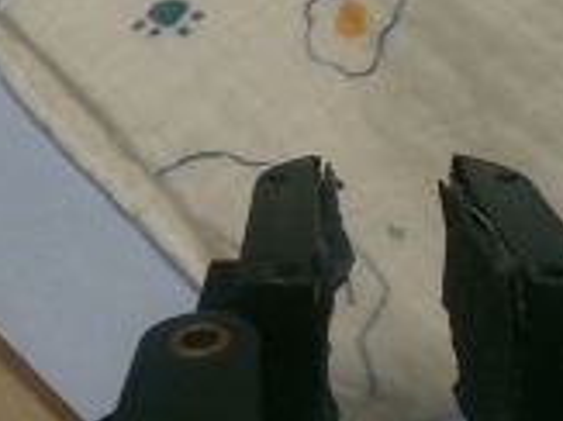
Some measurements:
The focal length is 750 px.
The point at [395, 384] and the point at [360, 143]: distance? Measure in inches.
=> 2.2 inches
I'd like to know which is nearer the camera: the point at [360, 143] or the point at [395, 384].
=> the point at [395, 384]
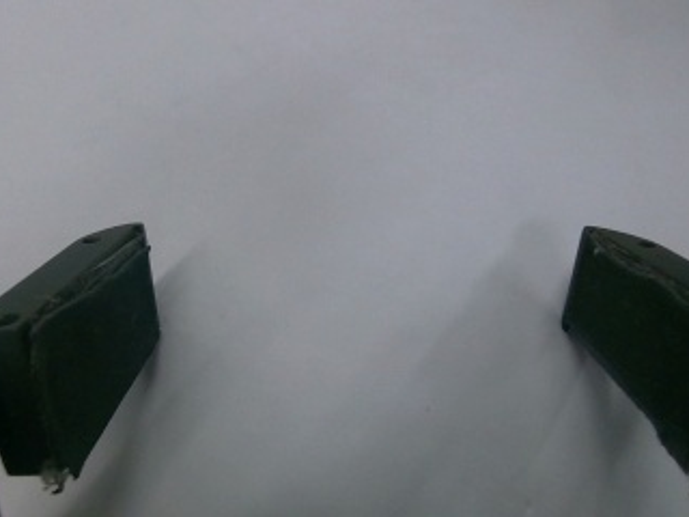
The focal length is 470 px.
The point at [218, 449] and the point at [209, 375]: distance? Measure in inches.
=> 0.6 inches
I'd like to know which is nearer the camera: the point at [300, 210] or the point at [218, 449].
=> the point at [218, 449]
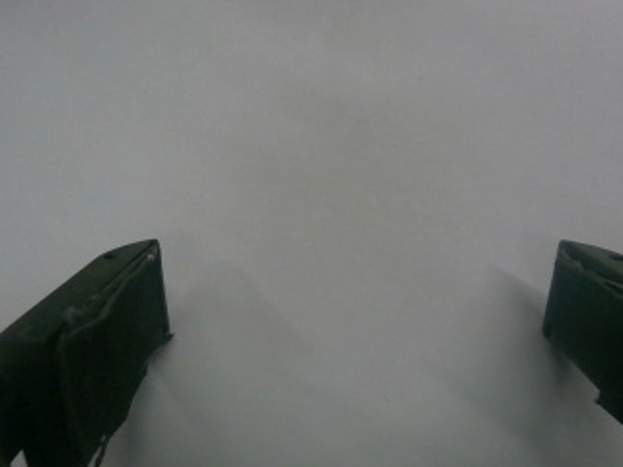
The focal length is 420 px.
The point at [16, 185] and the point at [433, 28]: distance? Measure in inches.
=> 5.9 inches
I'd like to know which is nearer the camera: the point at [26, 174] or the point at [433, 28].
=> the point at [26, 174]
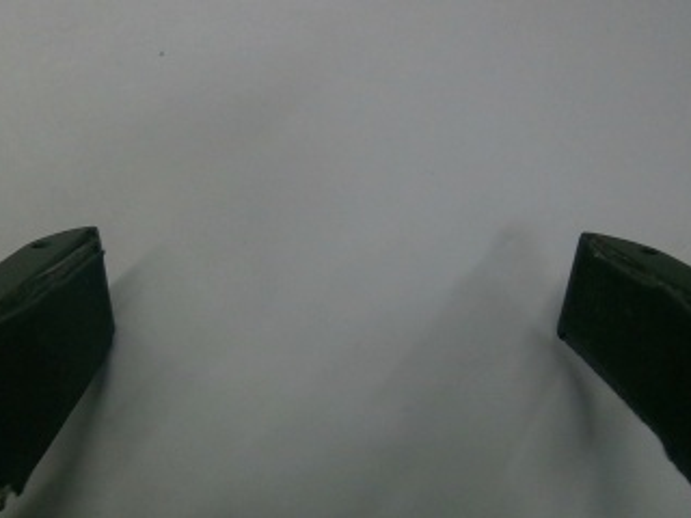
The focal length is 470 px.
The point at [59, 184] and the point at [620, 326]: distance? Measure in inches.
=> 4.9 inches
